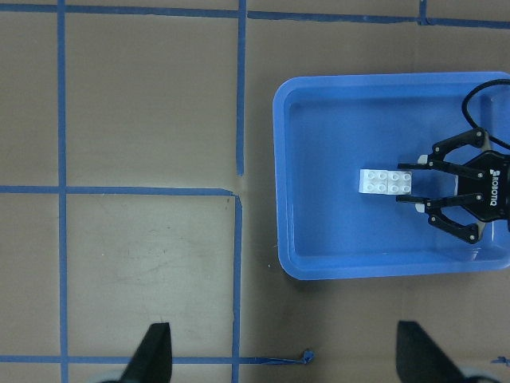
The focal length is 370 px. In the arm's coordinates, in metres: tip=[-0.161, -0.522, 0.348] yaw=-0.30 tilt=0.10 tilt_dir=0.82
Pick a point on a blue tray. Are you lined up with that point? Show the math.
Blue tray: pixel (340, 125)
Going straight down, the gripper lands at: (257, 229)
Gap right in the picture: about 0.119 m
Gap up in the picture: about 0.141 m
Picture right, in the arm's axes = (cos(yaw), sin(yaw)) = (cos(-0.30), sin(-0.30)) = (0.955, -0.296)
Picture up, in the arm's axes = (-sin(yaw), cos(yaw)) = (0.296, 0.955)
Move = gap right * picture right + gap up * picture up = 0.119 * (0.955, -0.296) + 0.141 * (0.296, 0.955) = (0.155, 0.099) m
New position = tip + move = (-0.161, -0.522) + (0.155, 0.099) = (-0.006, -0.423) m
Distance to move = sqrt(0.155^2 + 0.099^2) = 0.184 m
Lined up (within 0.02 m)? 0.184 >= 0.02, so no
